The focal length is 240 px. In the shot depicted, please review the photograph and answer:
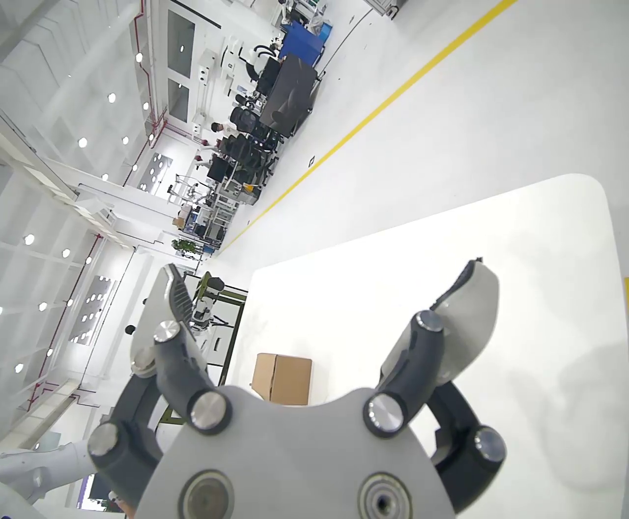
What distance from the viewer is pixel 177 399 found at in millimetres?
62

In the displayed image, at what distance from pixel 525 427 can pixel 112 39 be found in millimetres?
6704

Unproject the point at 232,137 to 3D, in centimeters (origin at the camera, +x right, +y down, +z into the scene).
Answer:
(-119.0, -166.3, 344.8)

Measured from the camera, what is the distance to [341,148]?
7.036 ft

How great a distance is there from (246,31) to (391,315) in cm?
696.1

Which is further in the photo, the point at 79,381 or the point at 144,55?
the point at 144,55

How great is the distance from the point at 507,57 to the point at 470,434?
1.60 metres

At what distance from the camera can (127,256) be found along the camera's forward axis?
224.04 inches

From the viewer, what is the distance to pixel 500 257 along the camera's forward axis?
0.23 meters

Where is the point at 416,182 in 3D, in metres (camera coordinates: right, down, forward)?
(0.559, -0.359, 1.246)

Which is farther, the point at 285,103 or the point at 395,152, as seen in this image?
the point at 285,103

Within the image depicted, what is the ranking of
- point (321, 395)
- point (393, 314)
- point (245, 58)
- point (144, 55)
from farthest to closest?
point (144, 55), point (245, 58), point (321, 395), point (393, 314)

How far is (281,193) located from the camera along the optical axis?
120.92 inches

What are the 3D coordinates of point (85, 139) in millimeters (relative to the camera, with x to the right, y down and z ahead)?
(-4593, -2225, 4404)

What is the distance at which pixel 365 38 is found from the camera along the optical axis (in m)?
2.58

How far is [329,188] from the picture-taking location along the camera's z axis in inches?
80.52

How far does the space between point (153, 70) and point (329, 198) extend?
21.621 feet

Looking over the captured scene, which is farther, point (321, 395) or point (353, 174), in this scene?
point (353, 174)

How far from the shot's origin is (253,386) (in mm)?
463

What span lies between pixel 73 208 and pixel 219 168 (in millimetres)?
3659

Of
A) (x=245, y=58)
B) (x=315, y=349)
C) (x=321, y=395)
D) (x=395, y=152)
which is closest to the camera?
(x=321, y=395)

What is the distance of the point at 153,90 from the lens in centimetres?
557.9

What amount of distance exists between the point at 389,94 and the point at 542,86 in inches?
45.52
